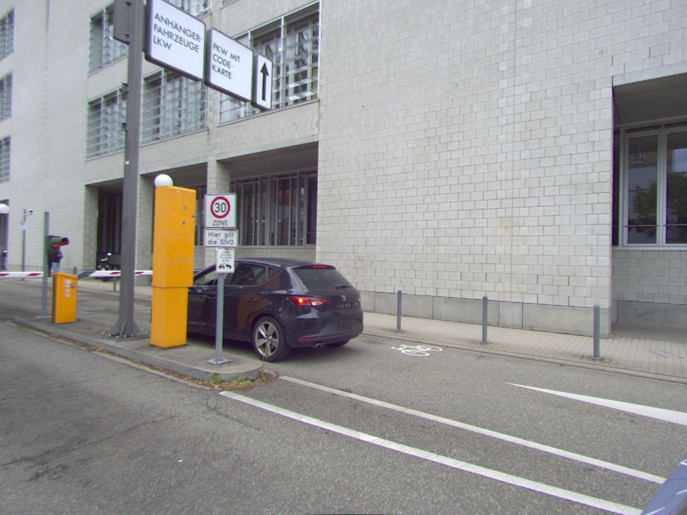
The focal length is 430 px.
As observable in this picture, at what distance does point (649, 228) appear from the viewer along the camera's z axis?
1093 cm

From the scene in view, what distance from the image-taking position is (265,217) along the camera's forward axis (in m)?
18.3

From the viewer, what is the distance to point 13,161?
28266mm

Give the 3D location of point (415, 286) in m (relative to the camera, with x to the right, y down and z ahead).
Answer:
(1.81, 0.69, 10.66)

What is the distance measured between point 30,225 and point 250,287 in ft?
86.9

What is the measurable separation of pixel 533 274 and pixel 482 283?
3.63 feet

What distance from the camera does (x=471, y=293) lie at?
9.79 m

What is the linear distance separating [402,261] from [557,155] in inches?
166

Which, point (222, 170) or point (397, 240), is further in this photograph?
point (222, 170)

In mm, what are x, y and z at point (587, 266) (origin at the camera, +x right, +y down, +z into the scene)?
(4842, 177, 8373)

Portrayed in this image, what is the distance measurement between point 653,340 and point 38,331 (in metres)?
11.2

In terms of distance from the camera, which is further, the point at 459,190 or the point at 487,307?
the point at 459,190

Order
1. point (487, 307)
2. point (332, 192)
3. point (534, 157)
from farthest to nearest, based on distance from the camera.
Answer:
point (332, 192) → point (534, 157) → point (487, 307)

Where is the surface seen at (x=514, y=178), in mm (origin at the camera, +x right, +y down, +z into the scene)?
(3741, -1669, 9238)

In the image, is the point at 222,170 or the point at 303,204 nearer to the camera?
the point at 222,170

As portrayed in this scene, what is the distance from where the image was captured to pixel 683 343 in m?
7.68

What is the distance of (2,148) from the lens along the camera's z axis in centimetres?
2985

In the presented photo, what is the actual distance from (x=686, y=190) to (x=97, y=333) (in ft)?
64.2

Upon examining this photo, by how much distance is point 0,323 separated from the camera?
8432mm

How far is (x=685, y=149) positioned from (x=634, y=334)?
8.79 metres

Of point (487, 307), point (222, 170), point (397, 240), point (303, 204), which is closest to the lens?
point (487, 307)

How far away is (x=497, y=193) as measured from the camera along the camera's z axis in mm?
9475

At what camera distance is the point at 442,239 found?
10.3m
